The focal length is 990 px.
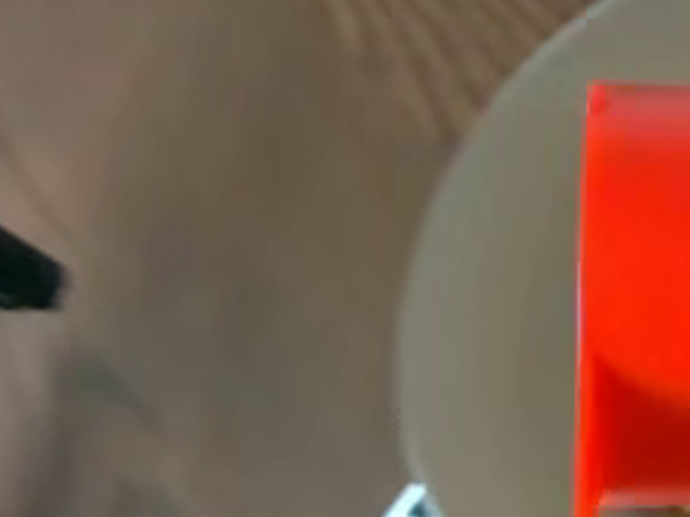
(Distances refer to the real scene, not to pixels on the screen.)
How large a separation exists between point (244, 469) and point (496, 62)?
0.198 meters

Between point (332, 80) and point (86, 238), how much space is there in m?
0.172

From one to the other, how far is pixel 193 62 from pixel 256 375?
200 millimetres

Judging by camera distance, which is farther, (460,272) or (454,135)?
(454,135)

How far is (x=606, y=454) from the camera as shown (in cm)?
10.0

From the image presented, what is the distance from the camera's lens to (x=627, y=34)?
0.247m

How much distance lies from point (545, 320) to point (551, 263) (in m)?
0.016

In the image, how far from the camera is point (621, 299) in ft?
0.325

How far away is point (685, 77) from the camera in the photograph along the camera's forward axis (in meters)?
0.251

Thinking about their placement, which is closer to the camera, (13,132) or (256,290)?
(256,290)

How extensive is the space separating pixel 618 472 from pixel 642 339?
1.5 cm

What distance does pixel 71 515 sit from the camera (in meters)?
0.491

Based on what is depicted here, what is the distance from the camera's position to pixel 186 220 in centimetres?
51.4

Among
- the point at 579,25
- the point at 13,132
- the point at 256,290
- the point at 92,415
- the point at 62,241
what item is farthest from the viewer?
the point at 13,132

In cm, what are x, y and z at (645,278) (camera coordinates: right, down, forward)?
(3.1, 0.2, 9.9)

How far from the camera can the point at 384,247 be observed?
1.365ft

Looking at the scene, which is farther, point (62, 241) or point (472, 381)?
point (62, 241)

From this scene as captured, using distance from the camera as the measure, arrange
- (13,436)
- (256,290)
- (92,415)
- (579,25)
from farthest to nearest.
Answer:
(13,436) > (92,415) > (256,290) > (579,25)

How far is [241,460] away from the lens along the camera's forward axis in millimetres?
426

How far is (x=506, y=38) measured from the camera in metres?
0.414

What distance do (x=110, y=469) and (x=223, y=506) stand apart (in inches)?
3.21

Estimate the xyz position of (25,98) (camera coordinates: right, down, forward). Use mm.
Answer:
(-186, -94, 672)

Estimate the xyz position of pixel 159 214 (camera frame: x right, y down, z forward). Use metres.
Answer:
(-0.088, -0.020, 0.531)
